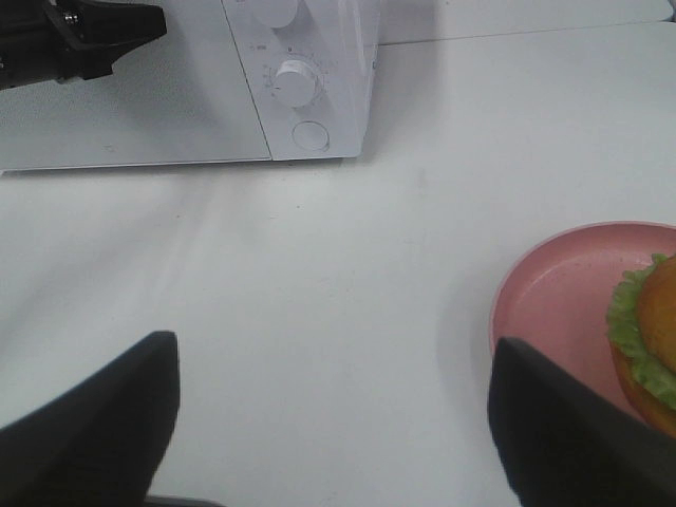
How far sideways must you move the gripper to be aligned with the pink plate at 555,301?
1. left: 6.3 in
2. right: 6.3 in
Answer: 2
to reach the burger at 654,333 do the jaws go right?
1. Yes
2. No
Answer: 1
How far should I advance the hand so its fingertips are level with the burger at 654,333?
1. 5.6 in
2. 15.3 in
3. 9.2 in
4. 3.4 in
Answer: 1
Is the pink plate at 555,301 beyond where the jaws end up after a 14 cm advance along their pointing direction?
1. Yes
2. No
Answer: 1
